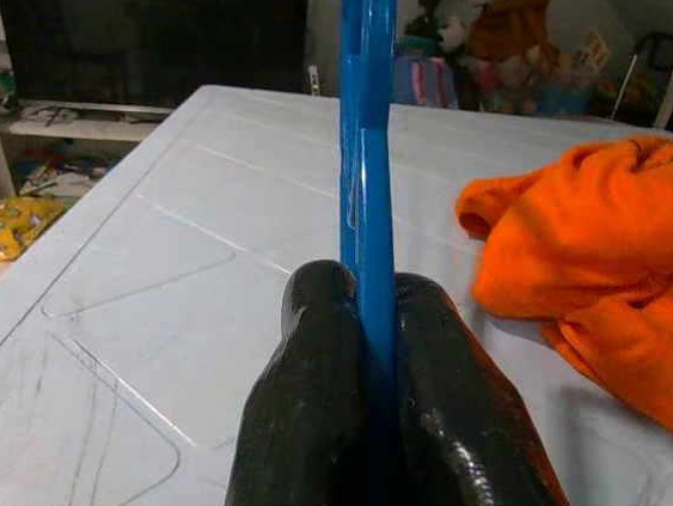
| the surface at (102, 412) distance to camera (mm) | 180 |
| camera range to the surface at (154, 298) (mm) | 246 |
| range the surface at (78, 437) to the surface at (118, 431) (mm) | 13 |
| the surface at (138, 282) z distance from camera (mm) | 257 |
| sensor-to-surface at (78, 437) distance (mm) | 169 |
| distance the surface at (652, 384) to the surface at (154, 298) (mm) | 226 |
